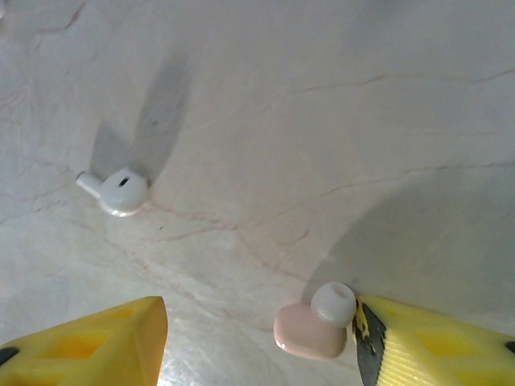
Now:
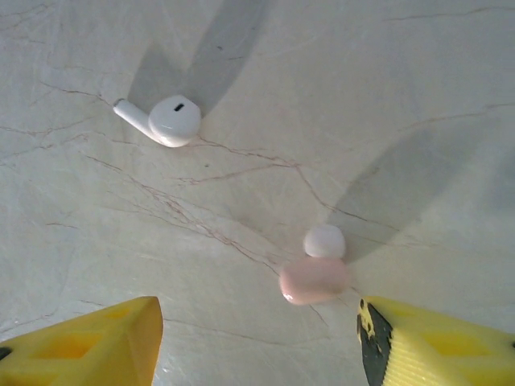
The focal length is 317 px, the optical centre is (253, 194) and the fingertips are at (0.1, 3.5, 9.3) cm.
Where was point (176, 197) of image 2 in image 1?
[141, 255]
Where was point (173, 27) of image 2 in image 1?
[116, 107]
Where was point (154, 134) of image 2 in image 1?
[105, 207]
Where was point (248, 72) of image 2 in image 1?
[181, 144]
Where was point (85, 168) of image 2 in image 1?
[68, 228]
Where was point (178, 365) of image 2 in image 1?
out of view
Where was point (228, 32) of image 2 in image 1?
[160, 109]
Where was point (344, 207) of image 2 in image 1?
[284, 267]
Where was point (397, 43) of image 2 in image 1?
[305, 113]
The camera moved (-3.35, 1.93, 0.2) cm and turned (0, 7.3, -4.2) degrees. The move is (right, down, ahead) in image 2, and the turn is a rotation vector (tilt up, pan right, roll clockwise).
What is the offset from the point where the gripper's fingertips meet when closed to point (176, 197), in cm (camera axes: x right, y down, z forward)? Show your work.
In image 1: (141, 255)
Lens distortion: small
Without the rotation = (141, 255) rotated by (0, -7.3, 4.2) degrees = (89, 248)
Disparity in x = 89 - 176 = -87 px
Pixels from centre = 89 - 253 = -164 px
Depth = (focal length * move right - pixels from centre * move ahead) / disparity = (317 * (-3.35) - (-164) * 0.2) / (-87) = (-1061.95 - (-32.8)) / (-87) = -1029.15 / (-87) = 11.8 cm
Right of the camera = (x - centre x) * depth / focal length = (176 - 253) * 11.8 / 317 = -2.9 cm
Down from the camera = (y - centre y) * depth / focal length = (197 - 194) * 11.8 / 317 = 0.1 cm
Offset = (right, down, depth) - fingertips = (-2.9, 0.1, 11.8) - (0.1, 3.5, 9.3) = (-3.0, -3.4, 2.5) cm
Is that point where the fingertips would close? no
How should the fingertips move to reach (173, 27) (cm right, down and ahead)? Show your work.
In image 1: (116, 107)
Lens distortion: small
Without the rotation = (116, 107) rotated by (0, -7.3, 4.2) degrees = (72, 89)
Disparity in x = 72 - 173 = -101 px
Pixels from centre = 72 - 253 = -181 px
Depth = (focal length * move right - pixels from centre * move ahead) / disparity = (317 * (-3.35) - (-181) * 0.2) / (-101) = (-1061.95 - (-36.2)) / (-101) = -1025.75 / (-101) = 10.2 cm
Right of the camera = (x - centre x) * depth / focal length = (173 - 253) * 10.2 / 317 = -2.6 cm
Down from the camera = (y - centre y) * depth / focal length = (27 - 194) * 10.2 / 317 = -5.4 cm
Offset = (right, down, depth) - fingertips = (-2.6, -5.4, 10.2) - (0.1, 3.5, 9.3) = (-2.7, -8.9, 0.9) cm
Is that point where the fingertips would close? no
